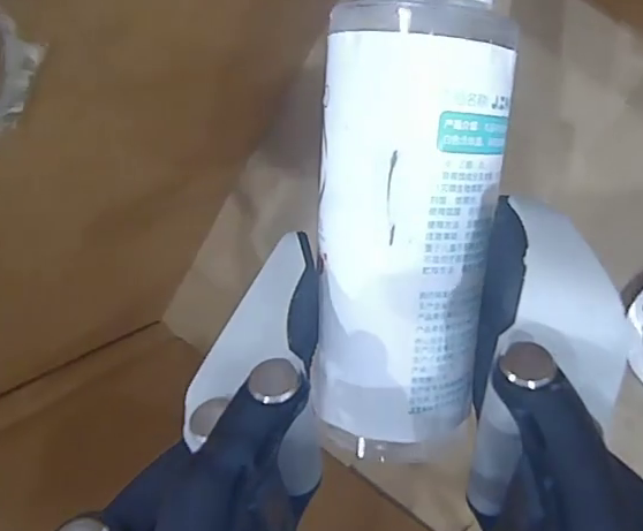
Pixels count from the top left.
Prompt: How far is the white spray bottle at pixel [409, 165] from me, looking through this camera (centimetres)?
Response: Depth: 11.4 cm.

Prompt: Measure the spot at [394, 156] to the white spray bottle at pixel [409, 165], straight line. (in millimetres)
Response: 4 mm

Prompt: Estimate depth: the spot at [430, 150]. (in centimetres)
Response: About 11.3 cm from the camera.

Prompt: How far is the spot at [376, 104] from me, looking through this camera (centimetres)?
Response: Maybe 11.4 cm.

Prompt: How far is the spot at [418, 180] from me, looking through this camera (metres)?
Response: Around 0.115 m.

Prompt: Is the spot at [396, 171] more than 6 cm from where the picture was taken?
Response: Yes

